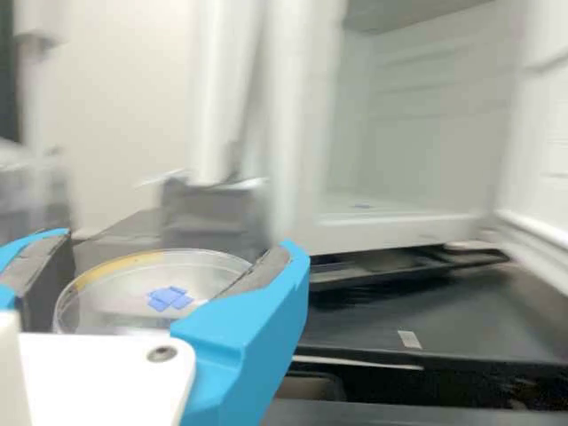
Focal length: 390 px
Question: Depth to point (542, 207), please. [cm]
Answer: The depth is 40.0 centimeters.

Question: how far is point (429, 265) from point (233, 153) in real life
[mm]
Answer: That's roughly 247 millimeters.

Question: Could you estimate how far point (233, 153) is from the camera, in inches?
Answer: Estimated at 16.0 inches.

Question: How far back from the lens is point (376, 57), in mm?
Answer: Looks like 693 millimeters.

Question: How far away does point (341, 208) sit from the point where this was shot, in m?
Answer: Maybe 0.494 meters.

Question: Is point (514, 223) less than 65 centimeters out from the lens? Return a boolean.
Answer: True

